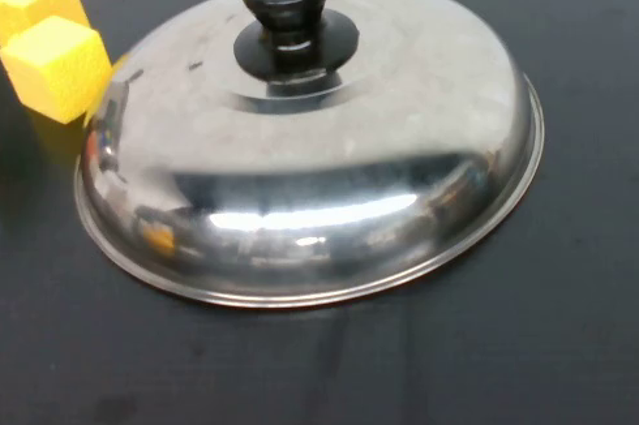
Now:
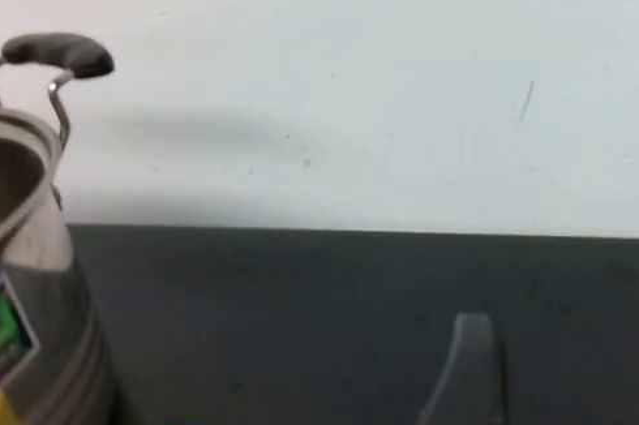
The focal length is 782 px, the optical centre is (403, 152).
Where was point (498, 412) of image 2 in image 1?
on the gripper
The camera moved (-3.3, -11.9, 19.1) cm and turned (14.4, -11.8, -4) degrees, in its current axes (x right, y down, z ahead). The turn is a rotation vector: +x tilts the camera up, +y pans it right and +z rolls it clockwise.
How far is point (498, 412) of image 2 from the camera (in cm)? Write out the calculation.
Match in image 1: it moves with the camera, so can't triangulate
Depth by eye ~ 8.7 cm
